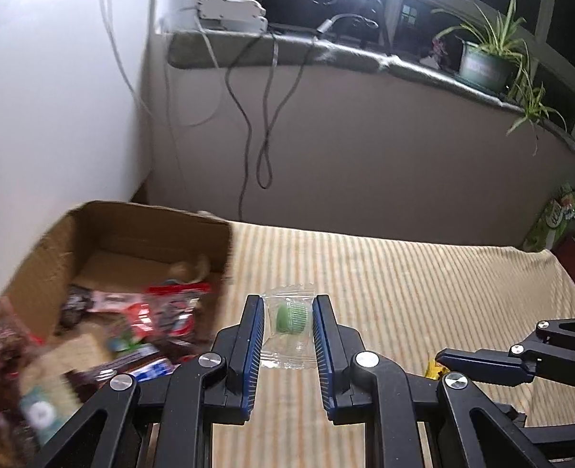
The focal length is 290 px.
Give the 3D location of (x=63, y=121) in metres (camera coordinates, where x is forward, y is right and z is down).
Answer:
(0.286, -0.300, -0.148)

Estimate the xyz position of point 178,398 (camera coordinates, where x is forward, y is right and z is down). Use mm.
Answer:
(63, -28, 43)

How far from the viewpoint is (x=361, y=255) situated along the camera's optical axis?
1.083 feet

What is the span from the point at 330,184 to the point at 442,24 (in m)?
1.102

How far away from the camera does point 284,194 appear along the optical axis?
0.676m

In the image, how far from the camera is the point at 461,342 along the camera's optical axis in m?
0.252

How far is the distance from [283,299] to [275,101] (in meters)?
0.510

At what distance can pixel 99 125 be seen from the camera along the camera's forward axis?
0.380 metres

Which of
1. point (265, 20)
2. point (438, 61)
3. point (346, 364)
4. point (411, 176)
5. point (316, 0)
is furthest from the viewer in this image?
point (316, 0)

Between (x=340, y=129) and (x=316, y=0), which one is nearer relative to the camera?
(x=340, y=129)

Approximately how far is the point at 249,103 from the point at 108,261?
42.1 centimetres

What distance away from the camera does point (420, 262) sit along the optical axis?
0.337 metres

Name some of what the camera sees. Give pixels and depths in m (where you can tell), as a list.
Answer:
- white wall [17,111]
- open cardboard box [121,225]: 0.255 m
- striped cloth [413,283]: 0.307 m
- potted plant [484,54]: 0.485 m
- clear wrapper [289,327]

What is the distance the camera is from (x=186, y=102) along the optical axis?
54.2cm

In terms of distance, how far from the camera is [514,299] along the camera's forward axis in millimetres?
300

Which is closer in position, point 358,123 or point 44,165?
point 44,165

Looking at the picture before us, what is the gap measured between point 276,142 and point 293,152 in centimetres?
4.4

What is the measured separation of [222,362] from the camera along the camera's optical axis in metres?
0.079
